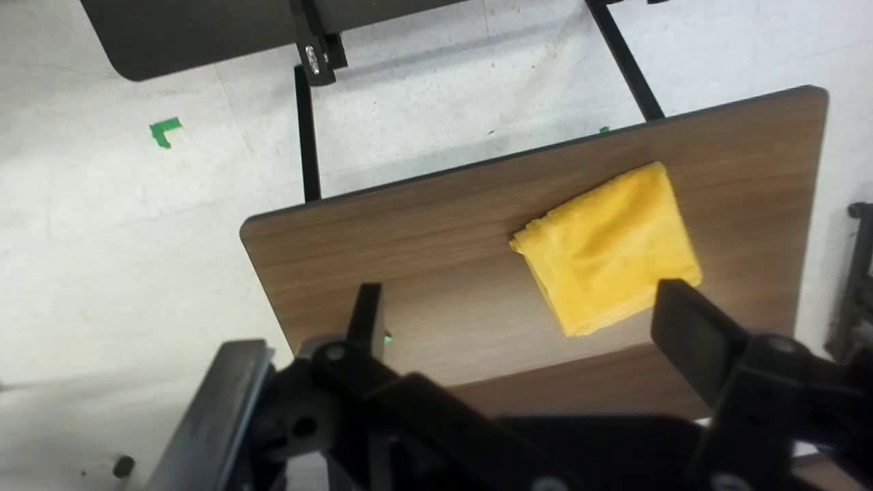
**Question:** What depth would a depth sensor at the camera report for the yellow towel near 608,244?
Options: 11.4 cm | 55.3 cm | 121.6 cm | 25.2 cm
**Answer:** 55.3 cm

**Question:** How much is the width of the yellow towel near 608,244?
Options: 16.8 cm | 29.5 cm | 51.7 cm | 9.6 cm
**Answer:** 16.8 cm

